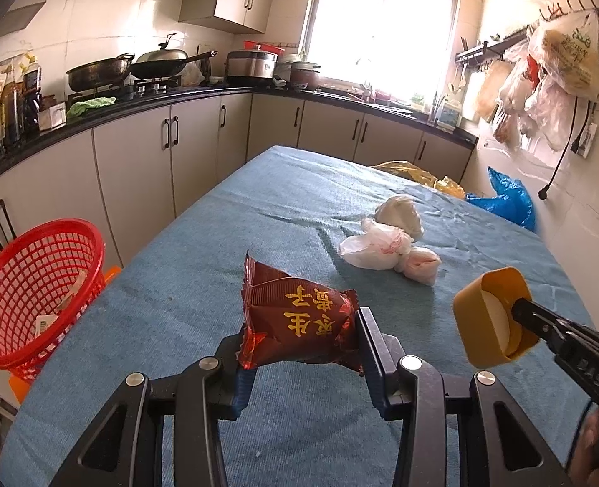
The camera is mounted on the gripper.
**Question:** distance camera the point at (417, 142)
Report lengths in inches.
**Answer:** About 52.4 inches.

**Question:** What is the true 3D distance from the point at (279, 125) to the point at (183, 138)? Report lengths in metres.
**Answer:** Roughly 0.704 metres.

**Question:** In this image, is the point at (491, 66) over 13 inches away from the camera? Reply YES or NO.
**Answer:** YES

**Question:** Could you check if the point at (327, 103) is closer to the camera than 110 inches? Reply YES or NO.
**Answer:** YES

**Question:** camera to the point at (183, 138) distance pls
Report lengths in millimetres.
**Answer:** Roughly 1022 millimetres.

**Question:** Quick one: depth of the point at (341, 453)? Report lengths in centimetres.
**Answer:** The camera is 10.8 centimetres from the point at (341, 453).

